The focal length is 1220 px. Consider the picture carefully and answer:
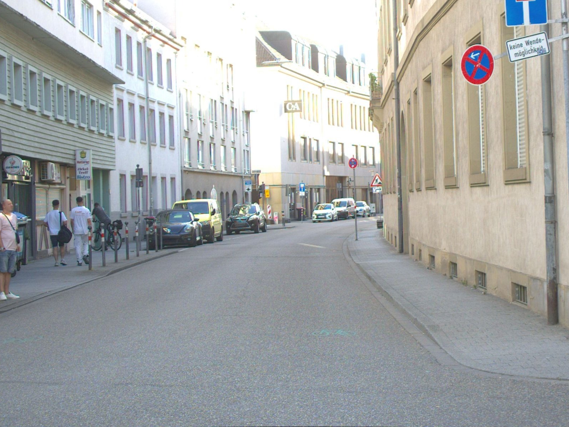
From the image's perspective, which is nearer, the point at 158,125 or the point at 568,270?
the point at 568,270

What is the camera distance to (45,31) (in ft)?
108

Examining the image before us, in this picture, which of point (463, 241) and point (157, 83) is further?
point (157, 83)

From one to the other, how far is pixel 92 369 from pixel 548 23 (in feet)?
18.3

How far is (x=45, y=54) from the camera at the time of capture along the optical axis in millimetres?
34591

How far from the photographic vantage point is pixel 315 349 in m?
12.4

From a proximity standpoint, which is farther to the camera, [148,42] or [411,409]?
[148,42]

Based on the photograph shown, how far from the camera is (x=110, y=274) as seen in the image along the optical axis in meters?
28.5

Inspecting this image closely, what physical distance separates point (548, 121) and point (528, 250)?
2.19 m

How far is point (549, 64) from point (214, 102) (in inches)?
2233

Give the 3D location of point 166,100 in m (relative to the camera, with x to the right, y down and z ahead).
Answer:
(-5.59, -5.32, 57.81)

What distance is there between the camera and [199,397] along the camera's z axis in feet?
30.2

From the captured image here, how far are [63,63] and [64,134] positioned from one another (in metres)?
2.14

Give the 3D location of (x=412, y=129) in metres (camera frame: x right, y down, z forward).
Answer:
(3.57, -2.31, 33.92)

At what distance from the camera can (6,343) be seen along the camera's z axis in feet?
45.7

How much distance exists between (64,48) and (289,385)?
28.3 meters

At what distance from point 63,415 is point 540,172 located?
804 centimetres

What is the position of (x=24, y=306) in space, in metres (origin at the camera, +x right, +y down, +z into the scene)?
(-4.13, 1.46, 19.39)

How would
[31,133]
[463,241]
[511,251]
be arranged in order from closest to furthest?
[511,251] → [463,241] → [31,133]

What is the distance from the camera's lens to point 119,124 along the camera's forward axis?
46.7m

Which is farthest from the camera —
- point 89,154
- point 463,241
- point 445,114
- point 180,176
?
point 180,176

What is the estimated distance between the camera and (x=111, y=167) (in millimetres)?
44896

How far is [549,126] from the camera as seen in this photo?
14.2 meters
